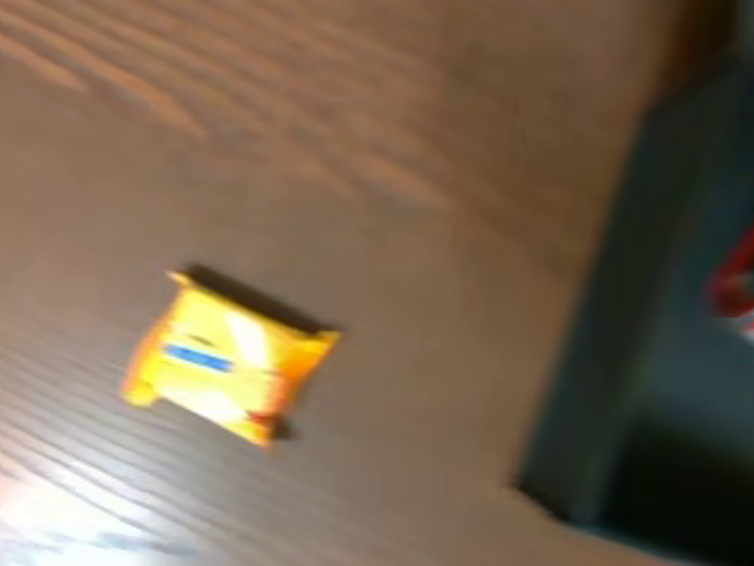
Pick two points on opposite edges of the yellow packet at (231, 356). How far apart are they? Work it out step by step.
Real size ≈ 4.9 cm
Opposite edges: (209, 417), (250, 309)
Apparent size = sqrt((250 - 209)^2 + (417 - 309)^2) = 116 px
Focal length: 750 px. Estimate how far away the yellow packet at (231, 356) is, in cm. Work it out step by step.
Depth = focal length * real size / apparent size = 750 * 4.9 / 116 = 31.7 cm
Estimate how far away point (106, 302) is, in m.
0.347
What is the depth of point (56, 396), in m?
0.349
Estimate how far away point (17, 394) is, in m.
0.350
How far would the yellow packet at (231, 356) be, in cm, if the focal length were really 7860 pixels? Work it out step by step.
Depth = focal length * real size / apparent size = 7860 * 4.9 / 116 = 332.0 cm
